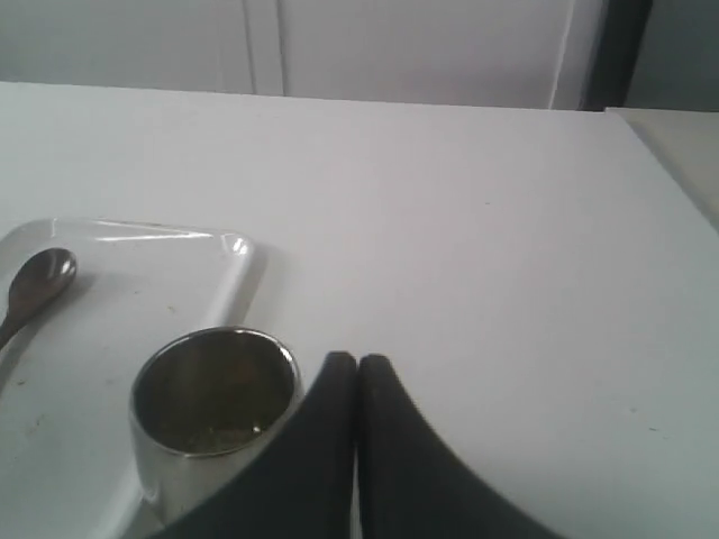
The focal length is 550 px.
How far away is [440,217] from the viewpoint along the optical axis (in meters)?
0.504

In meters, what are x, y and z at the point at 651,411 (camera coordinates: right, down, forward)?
(0.173, 0.099, 0.331)

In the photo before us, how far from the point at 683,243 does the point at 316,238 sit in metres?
0.314

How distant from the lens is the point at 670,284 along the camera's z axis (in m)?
0.430

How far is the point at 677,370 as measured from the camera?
35.8cm

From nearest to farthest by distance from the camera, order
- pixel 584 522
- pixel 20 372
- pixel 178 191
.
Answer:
1. pixel 584 522
2. pixel 20 372
3. pixel 178 191

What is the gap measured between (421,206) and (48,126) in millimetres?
461

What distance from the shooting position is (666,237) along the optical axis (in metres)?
0.484

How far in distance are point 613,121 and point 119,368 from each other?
24.80 inches

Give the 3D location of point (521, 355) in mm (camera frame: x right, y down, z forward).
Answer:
(107, 72, 365)

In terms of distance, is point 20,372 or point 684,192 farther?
point 684,192

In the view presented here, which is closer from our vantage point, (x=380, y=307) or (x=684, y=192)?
(x=380, y=307)

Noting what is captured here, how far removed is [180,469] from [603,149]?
1.879ft

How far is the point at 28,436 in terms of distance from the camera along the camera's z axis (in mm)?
303

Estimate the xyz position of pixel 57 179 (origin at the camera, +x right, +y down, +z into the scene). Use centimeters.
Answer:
(-29.6, -6.5, 55.1)

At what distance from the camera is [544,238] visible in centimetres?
47.9

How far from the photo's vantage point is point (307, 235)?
0.477 m

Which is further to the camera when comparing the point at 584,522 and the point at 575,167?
the point at 575,167

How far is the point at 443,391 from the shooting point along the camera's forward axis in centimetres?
33.9

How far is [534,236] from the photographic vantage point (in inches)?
18.91

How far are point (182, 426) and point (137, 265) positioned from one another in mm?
200

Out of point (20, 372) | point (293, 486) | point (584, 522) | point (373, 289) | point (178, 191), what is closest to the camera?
point (293, 486)

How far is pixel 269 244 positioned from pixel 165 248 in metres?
0.083
